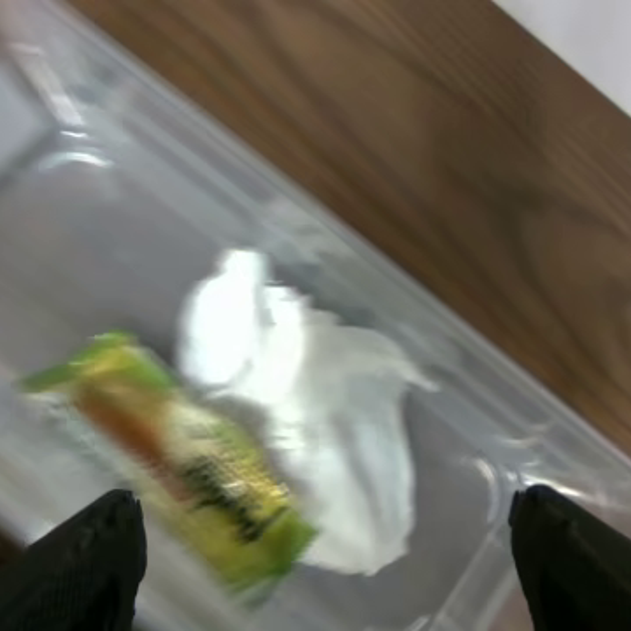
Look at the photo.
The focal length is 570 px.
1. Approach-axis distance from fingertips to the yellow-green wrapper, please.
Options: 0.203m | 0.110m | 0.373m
0.110m
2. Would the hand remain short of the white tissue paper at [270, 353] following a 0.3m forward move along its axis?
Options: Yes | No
No
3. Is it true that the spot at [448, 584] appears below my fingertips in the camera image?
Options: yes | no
yes
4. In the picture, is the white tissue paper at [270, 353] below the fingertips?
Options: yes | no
no
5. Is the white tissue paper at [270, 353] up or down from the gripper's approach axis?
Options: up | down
down
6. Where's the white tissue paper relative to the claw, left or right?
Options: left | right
left
